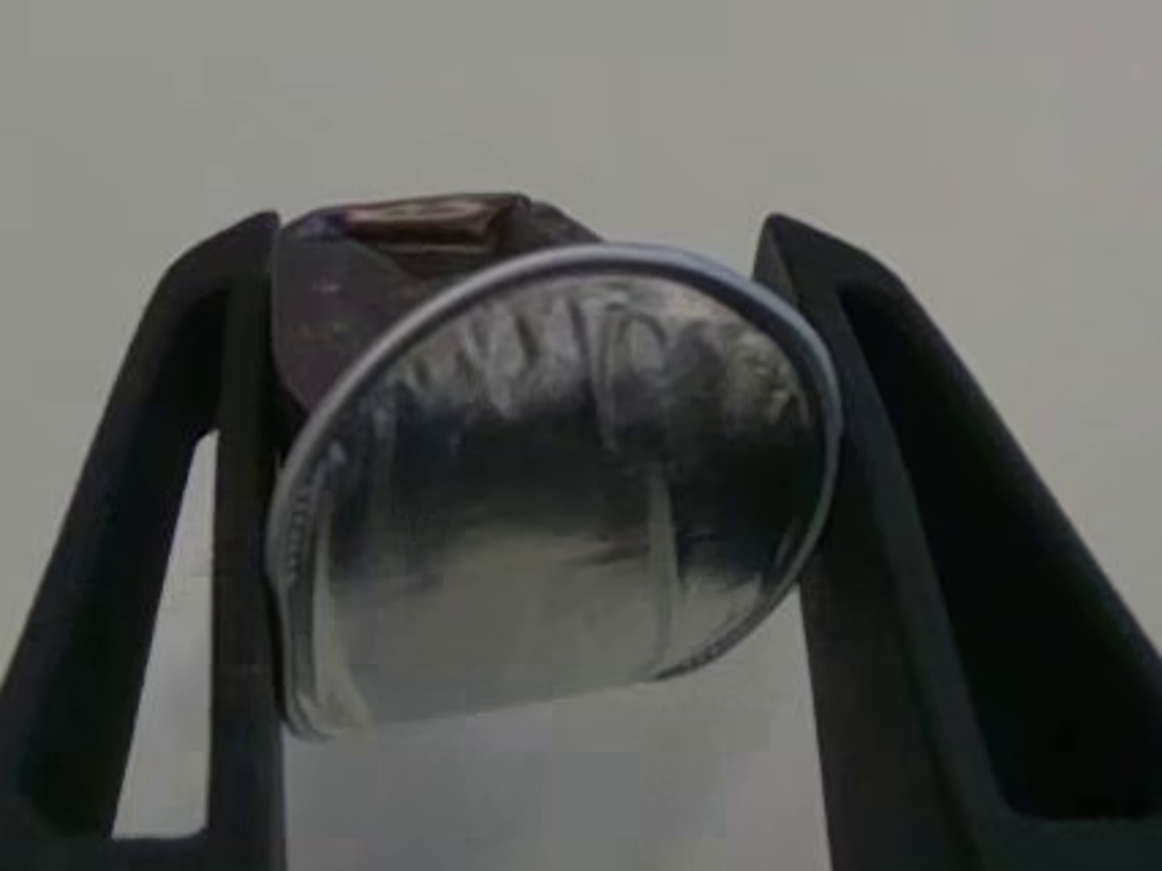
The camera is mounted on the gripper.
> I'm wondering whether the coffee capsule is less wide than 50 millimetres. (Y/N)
Y
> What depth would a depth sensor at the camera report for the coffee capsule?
~98 millimetres
